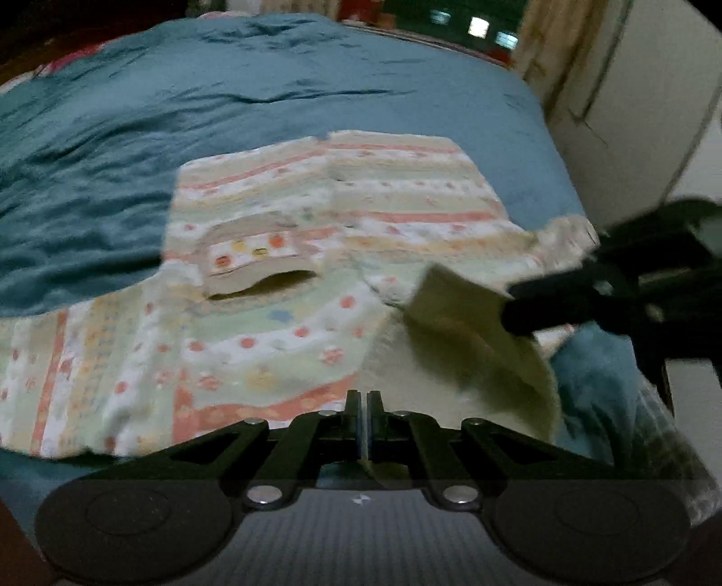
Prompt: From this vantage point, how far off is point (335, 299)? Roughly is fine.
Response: 21cm

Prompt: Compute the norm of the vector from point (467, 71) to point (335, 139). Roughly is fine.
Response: 87cm

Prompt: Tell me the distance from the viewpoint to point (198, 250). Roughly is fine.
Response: 22cm

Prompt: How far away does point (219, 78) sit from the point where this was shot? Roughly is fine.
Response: 54cm

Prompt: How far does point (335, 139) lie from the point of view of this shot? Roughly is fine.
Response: 35cm

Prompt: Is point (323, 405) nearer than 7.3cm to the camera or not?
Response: no

